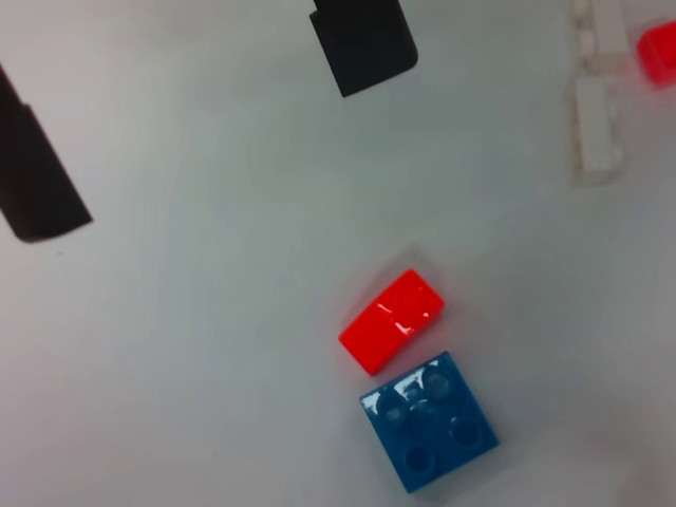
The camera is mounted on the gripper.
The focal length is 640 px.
Tip to tip, the red block seen at (407, 306) measures about 31 millimeters.
Between the blue block seen at (433, 428) and the red block seen at (407, 306), the distance is 36 millimeters.
The red block seen at (407, 306) is roughly 16 millimeters across.
